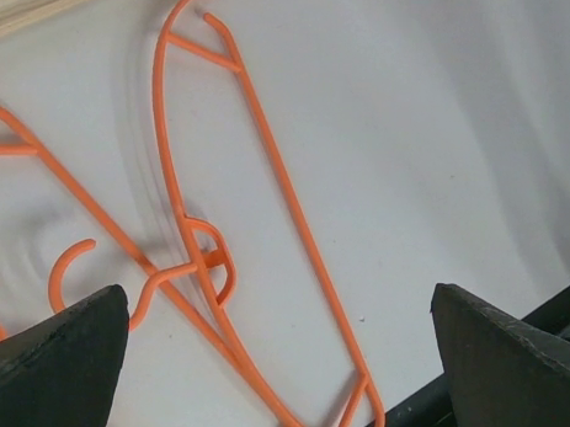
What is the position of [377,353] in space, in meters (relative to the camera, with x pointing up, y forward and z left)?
(-0.107, 0.399, -0.070)

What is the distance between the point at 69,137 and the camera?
34.4 centimetres

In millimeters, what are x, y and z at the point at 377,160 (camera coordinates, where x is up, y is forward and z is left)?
(43, 433, -75)

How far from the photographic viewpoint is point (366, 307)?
403mm

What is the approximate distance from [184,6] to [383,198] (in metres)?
0.210

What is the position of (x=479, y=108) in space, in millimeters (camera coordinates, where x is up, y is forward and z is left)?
(96, 489, -179)

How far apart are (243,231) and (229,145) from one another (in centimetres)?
6.4

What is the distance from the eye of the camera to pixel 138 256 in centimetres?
34.2

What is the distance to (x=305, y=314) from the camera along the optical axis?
38.2 centimetres

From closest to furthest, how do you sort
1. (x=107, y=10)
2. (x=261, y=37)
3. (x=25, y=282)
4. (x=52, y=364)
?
(x=52, y=364)
(x=25, y=282)
(x=107, y=10)
(x=261, y=37)

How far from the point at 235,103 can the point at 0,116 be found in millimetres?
156

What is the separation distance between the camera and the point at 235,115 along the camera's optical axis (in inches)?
15.47

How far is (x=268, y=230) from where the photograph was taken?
1.262 ft

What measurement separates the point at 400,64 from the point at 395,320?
220 millimetres

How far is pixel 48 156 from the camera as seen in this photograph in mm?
334

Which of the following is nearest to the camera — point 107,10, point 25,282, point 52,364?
point 52,364

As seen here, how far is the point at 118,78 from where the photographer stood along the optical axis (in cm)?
36.5

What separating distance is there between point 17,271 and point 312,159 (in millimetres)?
218

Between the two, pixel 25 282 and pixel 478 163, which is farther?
pixel 478 163

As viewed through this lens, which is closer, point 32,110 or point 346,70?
point 32,110

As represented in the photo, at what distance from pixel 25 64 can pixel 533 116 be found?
1.458ft

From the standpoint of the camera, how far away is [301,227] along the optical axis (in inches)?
15.37
